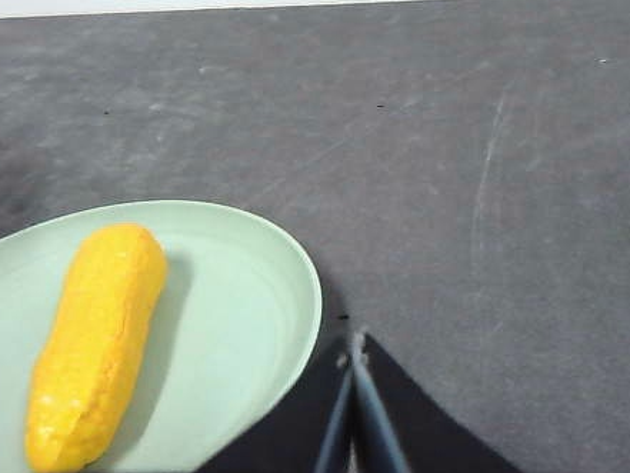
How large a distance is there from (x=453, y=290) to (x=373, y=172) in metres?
0.13

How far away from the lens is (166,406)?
10.83 inches

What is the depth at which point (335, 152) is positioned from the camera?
0.45 metres

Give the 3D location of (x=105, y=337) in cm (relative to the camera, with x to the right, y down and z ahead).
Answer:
(-8.3, 4.0, 26.4)

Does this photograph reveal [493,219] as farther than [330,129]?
No

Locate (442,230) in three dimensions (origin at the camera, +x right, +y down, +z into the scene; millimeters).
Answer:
(72, -3, 361)

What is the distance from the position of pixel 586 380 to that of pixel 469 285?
7.6 cm

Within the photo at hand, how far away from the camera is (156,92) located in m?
0.57

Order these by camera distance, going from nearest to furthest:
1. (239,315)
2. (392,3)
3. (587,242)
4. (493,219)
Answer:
(239,315) < (587,242) < (493,219) < (392,3)

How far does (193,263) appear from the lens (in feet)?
1.15

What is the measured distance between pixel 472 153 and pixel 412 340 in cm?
18.0

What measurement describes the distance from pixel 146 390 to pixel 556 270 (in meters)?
0.20

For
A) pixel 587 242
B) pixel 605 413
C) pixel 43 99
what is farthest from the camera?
pixel 43 99

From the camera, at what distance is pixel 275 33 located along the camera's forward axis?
678 mm

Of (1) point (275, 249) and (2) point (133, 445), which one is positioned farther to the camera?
(1) point (275, 249)

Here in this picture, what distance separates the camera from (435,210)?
378 mm

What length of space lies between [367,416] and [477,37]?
1.891ft

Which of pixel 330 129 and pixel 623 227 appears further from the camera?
pixel 330 129

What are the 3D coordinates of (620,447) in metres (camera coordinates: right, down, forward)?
(0.114, 0.079, 0.237)

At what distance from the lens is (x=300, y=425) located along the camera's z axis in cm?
9.2

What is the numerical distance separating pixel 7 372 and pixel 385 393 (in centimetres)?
25.2

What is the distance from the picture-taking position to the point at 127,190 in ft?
1.43

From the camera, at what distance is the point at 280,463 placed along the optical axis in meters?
0.08
